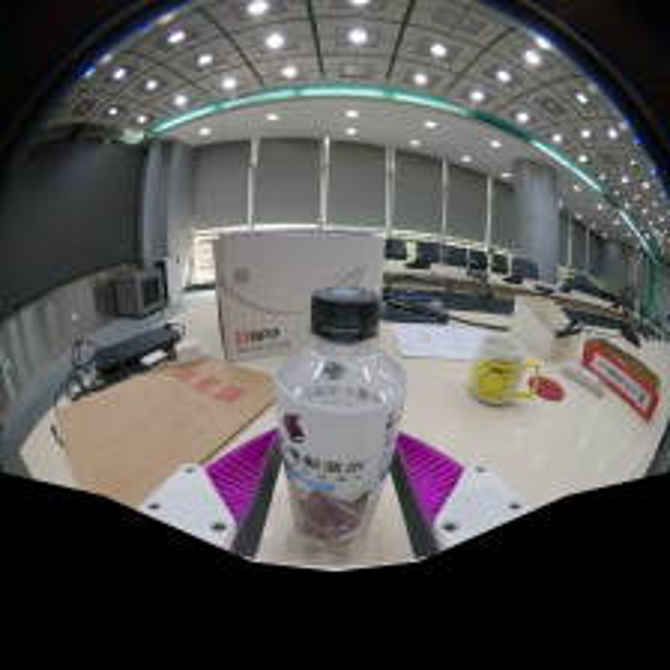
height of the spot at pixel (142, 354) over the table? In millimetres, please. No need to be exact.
25

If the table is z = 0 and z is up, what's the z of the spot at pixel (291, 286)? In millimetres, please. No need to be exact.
127

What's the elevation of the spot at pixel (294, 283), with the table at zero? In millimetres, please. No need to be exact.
132

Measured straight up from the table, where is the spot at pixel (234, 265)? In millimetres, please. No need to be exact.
170

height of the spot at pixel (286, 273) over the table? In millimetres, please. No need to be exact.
151

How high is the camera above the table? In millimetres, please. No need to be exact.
215

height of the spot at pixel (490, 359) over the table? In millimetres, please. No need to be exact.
69

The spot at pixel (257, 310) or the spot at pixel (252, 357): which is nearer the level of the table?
spot at pixel (252, 357)

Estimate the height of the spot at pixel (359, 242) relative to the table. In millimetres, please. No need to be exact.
207

